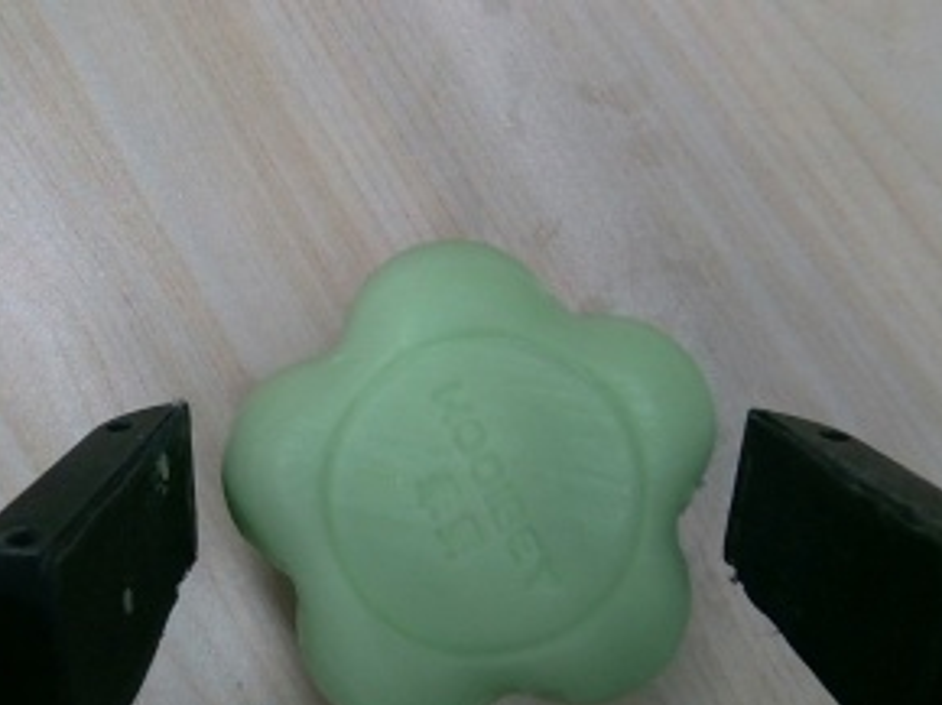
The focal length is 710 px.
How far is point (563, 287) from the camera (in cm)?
12.2
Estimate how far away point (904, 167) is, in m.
0.125
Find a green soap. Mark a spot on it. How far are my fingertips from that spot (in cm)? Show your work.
Where the fingertips would meet: pixel (447, 430), depth ≈ 11.2 cm
Green soap: pixel (466, 462), depth ≈ 8.5 cm
Forward = object depth − fingertip depth = 8.5 − 11.2 = -2.7 cm
Right of the fingertips ≈ 0.0 cm
Down from the fingertips ≈ 0.2 cm
Distance = √(forward² + right² + down²) = √((-2.7)² + 0.0² + 0.2²) = 2.7 cm
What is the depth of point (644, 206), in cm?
12.3
